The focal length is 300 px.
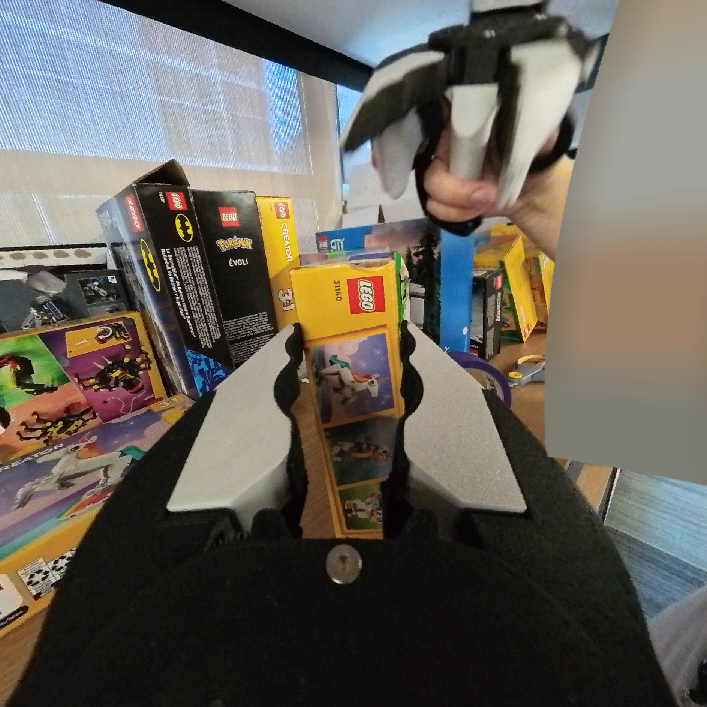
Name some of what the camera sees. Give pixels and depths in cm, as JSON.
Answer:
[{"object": "narrow yellow toy box", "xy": [353, 367], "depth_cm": 13.9}, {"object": "wooden shelf", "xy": [526, 394], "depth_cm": 38.2}]

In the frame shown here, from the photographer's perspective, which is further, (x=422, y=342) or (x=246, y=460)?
(x=422, y=342)

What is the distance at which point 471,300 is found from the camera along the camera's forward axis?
1.413 feet

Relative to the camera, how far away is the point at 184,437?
0.078 metres

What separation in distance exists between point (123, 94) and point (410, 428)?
0.689m

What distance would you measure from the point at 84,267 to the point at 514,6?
48.3 centimetres

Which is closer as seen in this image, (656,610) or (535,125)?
(535,125)

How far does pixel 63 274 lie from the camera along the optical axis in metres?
0.352

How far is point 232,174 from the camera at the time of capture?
62.0 centimetres

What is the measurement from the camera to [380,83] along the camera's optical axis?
13.3 cm

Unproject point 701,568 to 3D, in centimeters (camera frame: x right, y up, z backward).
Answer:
(142.6, -88.2, -123.7)

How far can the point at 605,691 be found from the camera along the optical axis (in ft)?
0.125

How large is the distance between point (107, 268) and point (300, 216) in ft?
1.511

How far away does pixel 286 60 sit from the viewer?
61.5 centimetres

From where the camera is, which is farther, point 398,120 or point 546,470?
point 398,120

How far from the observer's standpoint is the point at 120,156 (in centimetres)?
48.7

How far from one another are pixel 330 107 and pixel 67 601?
0.932 meters

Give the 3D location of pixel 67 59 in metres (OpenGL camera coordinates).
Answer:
(-0.399, 0.410, -0.422)
